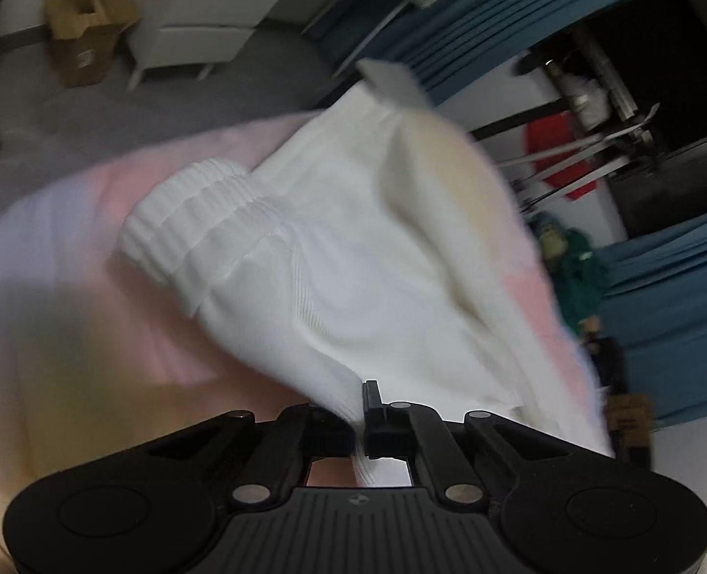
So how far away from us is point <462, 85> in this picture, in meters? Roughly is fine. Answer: 1.6 m.
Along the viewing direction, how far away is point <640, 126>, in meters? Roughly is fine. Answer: 0.9 m.
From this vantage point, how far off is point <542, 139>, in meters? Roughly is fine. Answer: 1.2 m.
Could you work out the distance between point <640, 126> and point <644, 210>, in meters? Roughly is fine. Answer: 0.9 m.
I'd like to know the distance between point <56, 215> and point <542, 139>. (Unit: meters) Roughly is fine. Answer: 1.5 m.
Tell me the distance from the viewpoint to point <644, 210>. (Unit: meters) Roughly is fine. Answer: 1.5 m.
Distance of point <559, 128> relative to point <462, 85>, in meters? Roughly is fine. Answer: 0.6 m.
